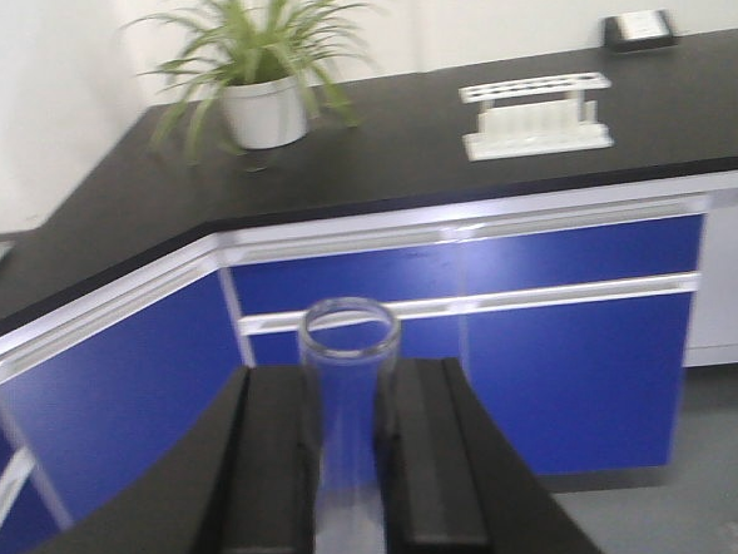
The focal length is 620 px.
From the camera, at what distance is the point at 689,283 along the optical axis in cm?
107.6

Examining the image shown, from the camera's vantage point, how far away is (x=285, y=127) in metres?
1.175

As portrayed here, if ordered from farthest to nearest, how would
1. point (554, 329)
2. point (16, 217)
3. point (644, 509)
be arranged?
point (644, 509) > point (554, 329) > point (16, 217)

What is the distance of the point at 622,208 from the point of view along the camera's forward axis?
996mm

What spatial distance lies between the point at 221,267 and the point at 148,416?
0.879ft

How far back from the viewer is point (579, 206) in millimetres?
981

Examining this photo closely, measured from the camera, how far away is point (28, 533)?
0.867 metres

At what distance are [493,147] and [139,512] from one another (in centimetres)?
101.8

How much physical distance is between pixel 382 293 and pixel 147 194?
1.446 ft

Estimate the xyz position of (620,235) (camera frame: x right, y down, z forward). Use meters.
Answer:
(0.406, -0.069, 1.021)

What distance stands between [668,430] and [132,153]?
1209 millimetres

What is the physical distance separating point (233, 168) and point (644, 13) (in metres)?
1.078

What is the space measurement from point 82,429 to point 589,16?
55.91 inches

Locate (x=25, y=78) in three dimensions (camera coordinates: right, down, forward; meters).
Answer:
(-0.565, -0.327, 0.992)

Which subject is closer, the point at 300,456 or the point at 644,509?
the point at 300,456

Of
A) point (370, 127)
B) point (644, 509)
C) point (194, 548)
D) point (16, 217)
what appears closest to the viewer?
point (194, 548)

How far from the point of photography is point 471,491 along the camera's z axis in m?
0.084

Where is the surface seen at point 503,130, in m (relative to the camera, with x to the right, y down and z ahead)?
(0.224, -0.244, 1.038)

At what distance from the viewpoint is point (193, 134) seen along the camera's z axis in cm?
110.4

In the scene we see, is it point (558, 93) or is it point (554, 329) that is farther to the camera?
point (554, 329)

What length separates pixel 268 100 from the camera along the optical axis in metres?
1.129

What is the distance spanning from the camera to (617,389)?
120.0cm

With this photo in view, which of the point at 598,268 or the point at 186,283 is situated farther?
the point at 598,268
